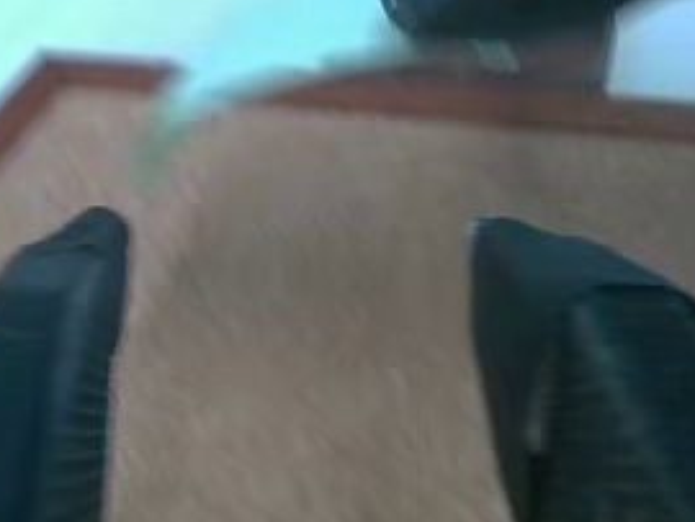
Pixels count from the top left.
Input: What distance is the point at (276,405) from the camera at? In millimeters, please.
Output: Its depth is about 208 mm.
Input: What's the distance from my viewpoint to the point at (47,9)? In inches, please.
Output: That's 15.3 in.
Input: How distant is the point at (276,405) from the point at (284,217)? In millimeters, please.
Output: I get 63 mm.
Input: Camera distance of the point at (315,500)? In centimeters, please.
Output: That's 18.9 cm.
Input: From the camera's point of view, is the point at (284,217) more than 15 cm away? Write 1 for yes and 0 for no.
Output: 1
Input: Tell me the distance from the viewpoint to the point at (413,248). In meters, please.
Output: Roughly 0.246 m from the viewpoint.
